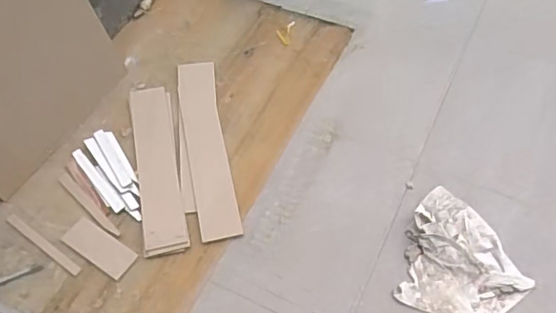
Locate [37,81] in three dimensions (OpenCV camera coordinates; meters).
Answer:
(-0.664, -0.208, 1.450)

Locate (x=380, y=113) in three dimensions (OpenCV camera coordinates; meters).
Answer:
(0.306, -0.130, 1.572)

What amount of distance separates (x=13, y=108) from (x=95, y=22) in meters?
0.350

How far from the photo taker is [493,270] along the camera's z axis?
4.123 feet

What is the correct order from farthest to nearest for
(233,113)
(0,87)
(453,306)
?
(233,113) > (0,87) > (453,306)

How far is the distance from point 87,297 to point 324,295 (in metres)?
0.575

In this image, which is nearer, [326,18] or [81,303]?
[81,303]

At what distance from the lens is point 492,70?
5.325ft

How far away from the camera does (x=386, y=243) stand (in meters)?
1.335

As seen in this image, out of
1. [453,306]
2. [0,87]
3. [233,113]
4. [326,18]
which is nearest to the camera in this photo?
[453,306]

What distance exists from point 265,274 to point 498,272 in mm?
560

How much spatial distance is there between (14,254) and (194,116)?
2.002 feet

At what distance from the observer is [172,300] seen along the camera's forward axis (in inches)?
49.85

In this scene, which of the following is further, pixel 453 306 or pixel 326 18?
pixel 326 18

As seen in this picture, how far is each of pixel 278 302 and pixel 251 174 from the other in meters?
0.365

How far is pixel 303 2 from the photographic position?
184.0cm

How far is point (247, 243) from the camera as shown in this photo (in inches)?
53.03

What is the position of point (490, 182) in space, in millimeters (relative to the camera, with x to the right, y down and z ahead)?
(596, 72, 1471)

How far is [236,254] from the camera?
132.9cm

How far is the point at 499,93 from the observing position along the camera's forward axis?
5.168 ft

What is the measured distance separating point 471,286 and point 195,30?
3.899 feet

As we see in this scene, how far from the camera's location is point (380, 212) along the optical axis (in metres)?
1.383

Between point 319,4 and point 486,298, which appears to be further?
point 319,4
